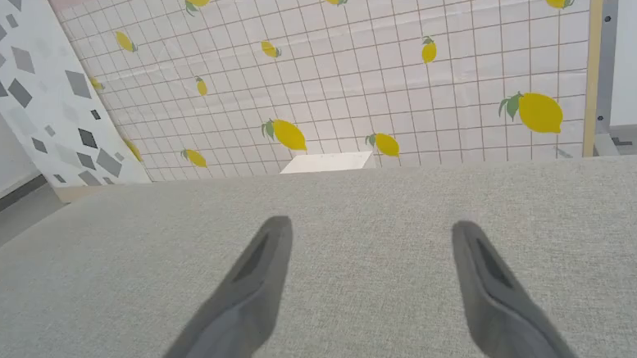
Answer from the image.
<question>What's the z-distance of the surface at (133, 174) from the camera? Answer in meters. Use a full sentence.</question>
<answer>The distance from the camera to the surface at (133, 174) is 1.386m.</answer>
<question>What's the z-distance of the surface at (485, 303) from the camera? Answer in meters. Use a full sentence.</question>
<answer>The distance from the camera to the surface at (485, 303) is 0.079m.</answer>
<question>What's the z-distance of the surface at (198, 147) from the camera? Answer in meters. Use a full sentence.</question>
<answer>The distance from the camera to the surface at (198, 147) is 1.199m.</answer>
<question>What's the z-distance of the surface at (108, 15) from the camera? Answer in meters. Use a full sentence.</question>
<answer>The distance from the camera to the surface at (108, 15) is 1.070m.</answer>
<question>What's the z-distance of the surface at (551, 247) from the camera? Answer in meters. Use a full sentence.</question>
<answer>The distance from the camera to the surface at (551, 247) is 0.239m.</answer>
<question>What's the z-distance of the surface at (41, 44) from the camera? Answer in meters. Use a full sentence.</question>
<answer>The distance from the camera to the surface at (41, 44) is 1.218m.</answer>
